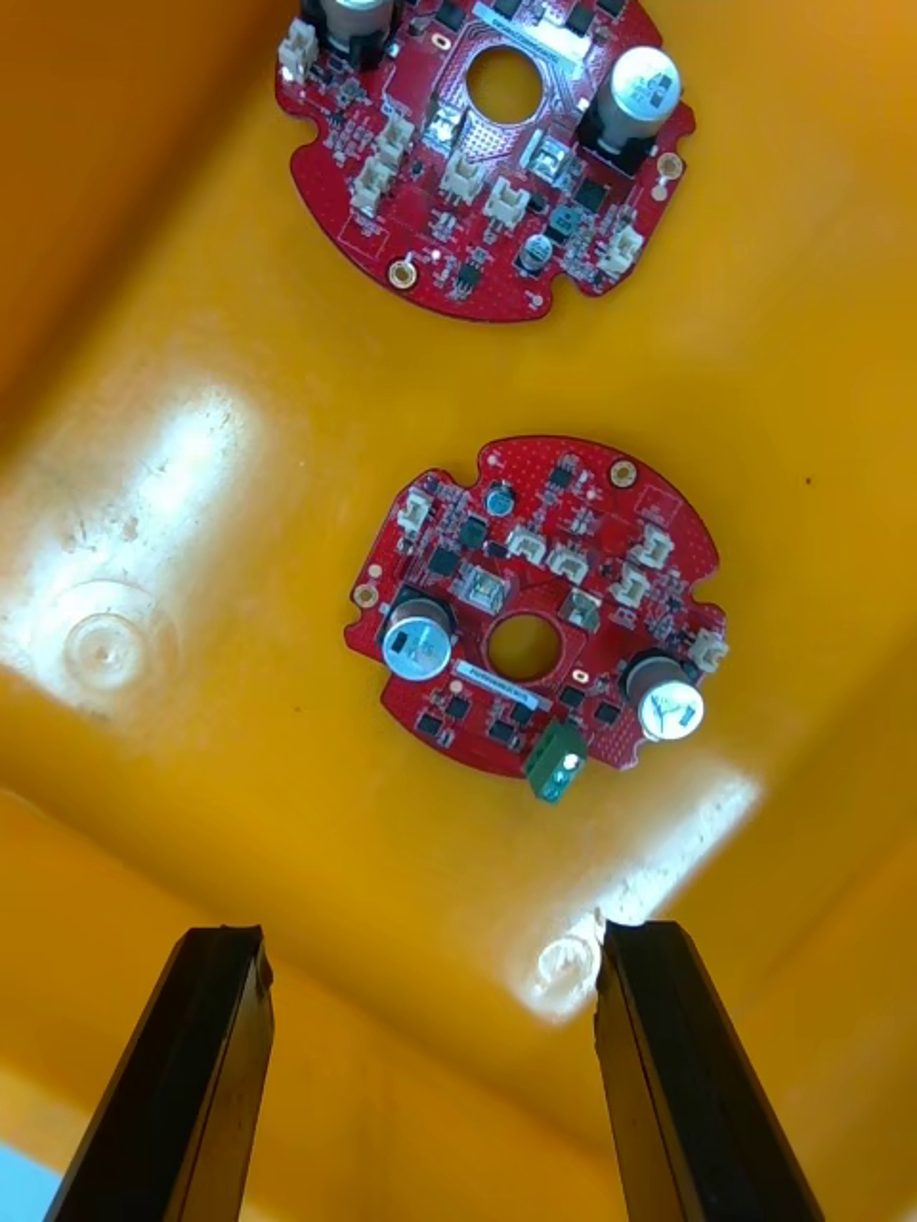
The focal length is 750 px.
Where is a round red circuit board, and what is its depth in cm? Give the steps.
Pixel: (537, 602)
Edge pixels: (378, 535), (704, 680)
Apparent size = sqrt((704 - 378)**2 + (680 - 535)**2) = 357 px
Real size ~ 9.2 cm
Depth = focal length * real size / apparent size = 750 * 9.2 / 357 = 19.3 cm
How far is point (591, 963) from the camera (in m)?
0.221
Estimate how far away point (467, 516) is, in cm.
18.2
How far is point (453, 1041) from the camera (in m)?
0.223
